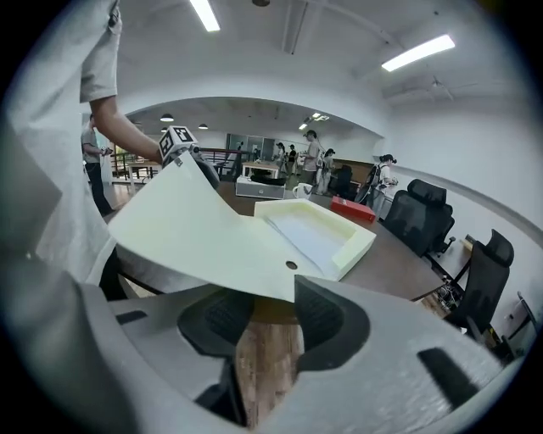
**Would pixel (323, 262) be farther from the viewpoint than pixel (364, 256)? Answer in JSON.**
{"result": false}

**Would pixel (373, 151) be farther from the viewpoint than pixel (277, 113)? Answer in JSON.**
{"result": false}

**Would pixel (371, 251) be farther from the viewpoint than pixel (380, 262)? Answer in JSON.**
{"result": true}

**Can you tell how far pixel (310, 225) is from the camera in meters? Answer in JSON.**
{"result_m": 0.429}

